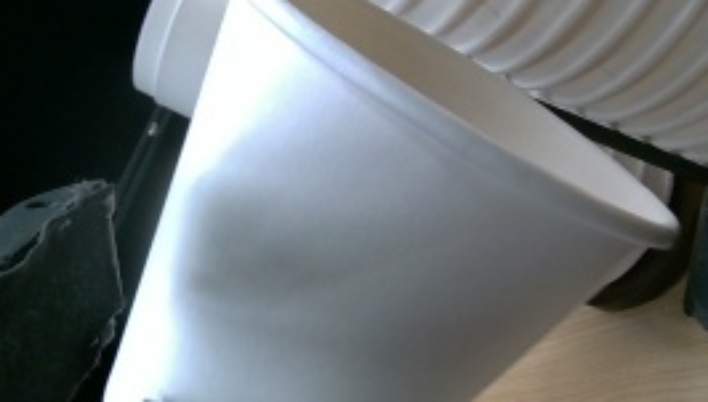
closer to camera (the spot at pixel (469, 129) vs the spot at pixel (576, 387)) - the spot at pixel (469, 129)
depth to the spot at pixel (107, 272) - 4 inches
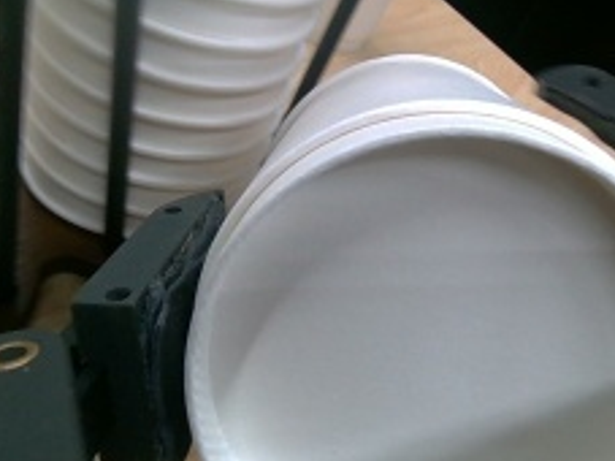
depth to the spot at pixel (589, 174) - 3 inches
